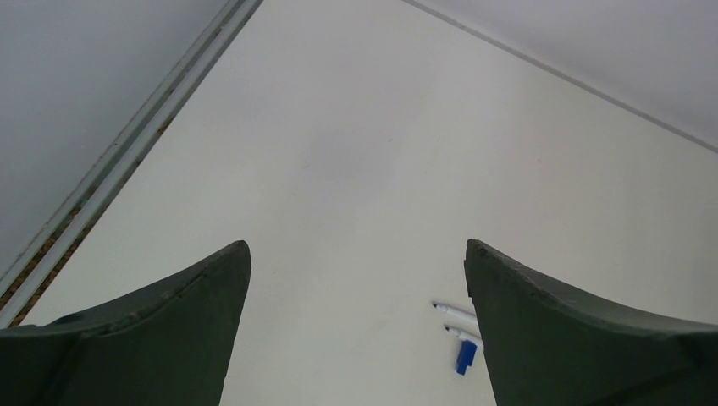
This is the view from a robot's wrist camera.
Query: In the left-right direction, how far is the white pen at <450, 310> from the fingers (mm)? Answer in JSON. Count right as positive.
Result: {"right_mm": 100}
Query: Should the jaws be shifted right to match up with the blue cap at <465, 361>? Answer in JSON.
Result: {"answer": true}
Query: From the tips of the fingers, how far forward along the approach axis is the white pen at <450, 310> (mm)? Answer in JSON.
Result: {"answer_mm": 83}
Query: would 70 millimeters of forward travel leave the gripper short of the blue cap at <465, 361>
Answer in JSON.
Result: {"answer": false}
